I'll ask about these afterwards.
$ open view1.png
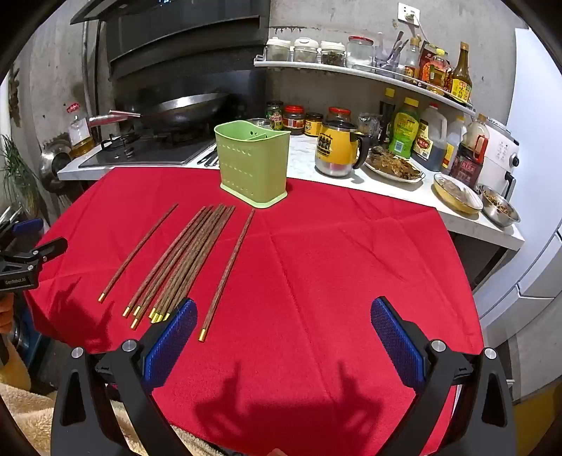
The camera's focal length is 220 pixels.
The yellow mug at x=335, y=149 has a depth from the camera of 45.3 cm.
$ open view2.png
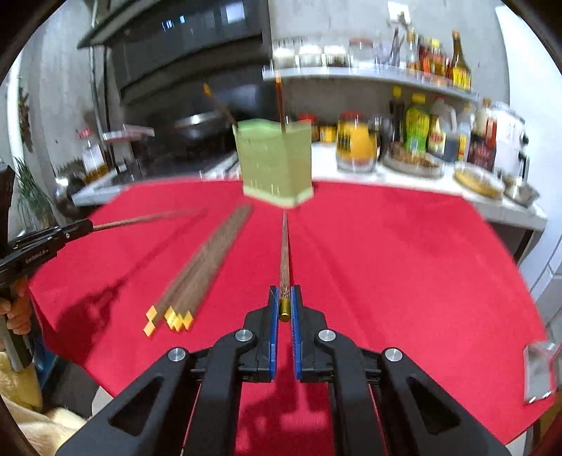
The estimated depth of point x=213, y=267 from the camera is 26.0 cm.
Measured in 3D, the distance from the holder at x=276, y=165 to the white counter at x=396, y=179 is 31.1 cm.
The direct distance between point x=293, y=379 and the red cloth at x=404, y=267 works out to 18.5 cm.
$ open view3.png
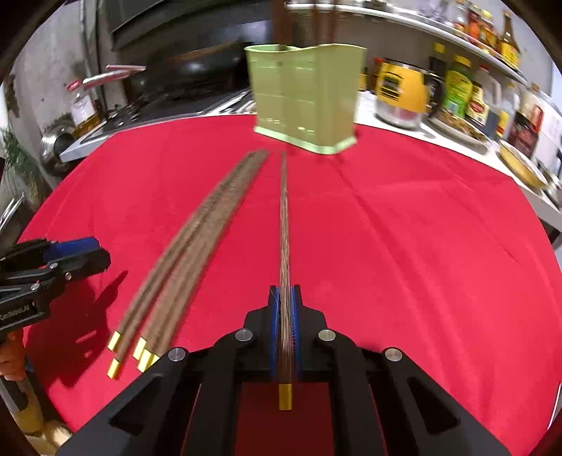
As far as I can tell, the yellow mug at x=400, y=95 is 27.2 cm from the camera.
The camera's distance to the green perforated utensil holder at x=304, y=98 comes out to 20.4 cm.
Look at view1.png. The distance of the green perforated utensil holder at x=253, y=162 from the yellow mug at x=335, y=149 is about 21.7 cm.
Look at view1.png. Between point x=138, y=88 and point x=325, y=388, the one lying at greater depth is point x=138, y=88.
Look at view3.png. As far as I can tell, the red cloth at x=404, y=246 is 15.3 cm from the camera.
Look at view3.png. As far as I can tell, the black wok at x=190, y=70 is 39.1 cm from the camera.
